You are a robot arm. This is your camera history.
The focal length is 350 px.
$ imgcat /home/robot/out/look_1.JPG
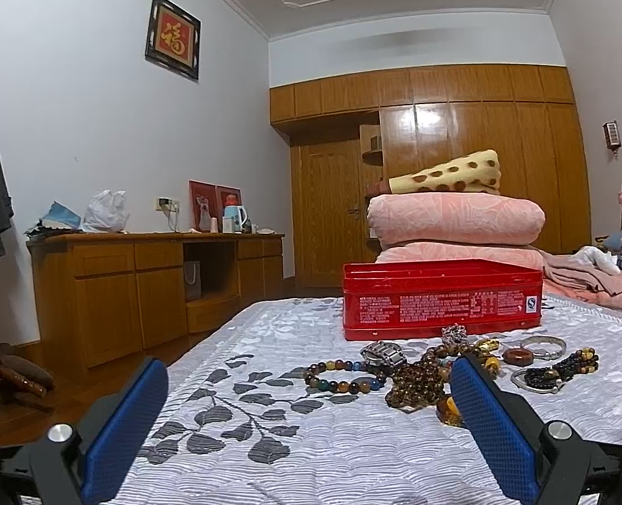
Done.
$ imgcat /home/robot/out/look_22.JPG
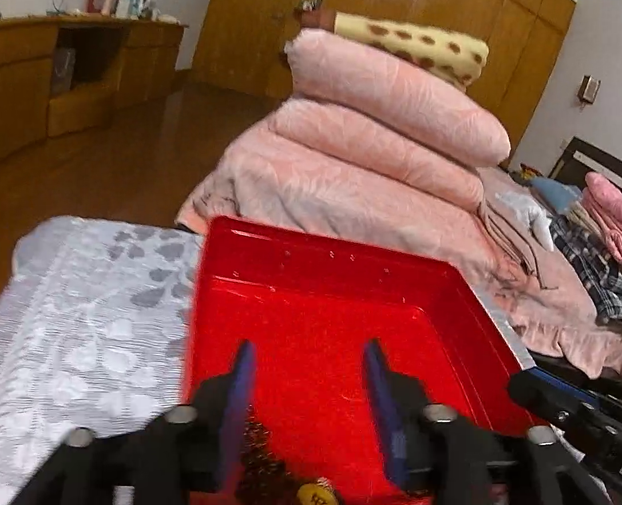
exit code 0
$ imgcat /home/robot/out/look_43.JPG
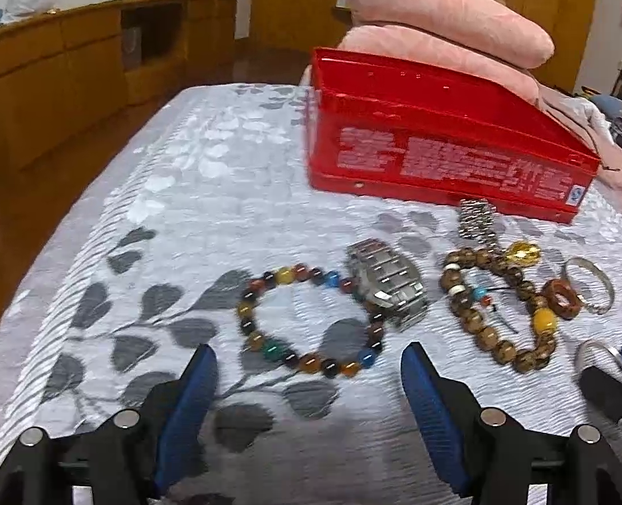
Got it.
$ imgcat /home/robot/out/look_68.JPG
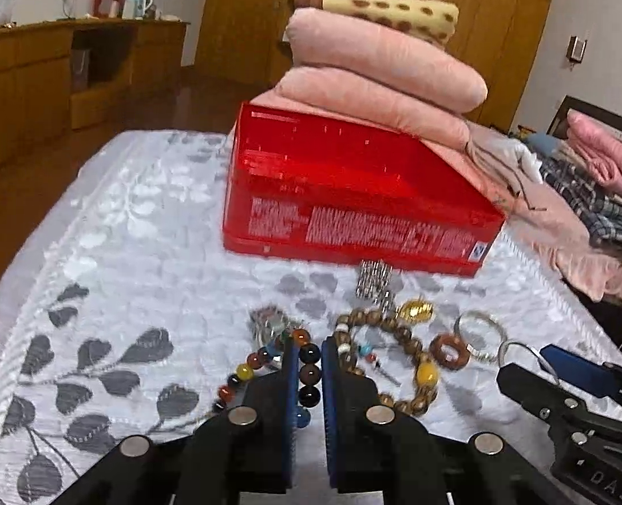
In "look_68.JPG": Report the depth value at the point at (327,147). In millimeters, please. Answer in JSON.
{"estimate_mm": 453}
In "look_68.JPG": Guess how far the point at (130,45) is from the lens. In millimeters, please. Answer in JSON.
{"estimate_mm": 1702}
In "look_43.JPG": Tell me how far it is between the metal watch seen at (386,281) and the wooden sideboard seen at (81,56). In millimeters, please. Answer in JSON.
{"estimate_mm": 1702}
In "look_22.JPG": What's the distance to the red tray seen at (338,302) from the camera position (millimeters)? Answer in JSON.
{"estimate_mm": 343}
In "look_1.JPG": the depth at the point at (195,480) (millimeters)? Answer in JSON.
{"estimate_mm": 130}
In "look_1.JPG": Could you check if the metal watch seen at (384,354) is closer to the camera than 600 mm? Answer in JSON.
{"estimate": true}
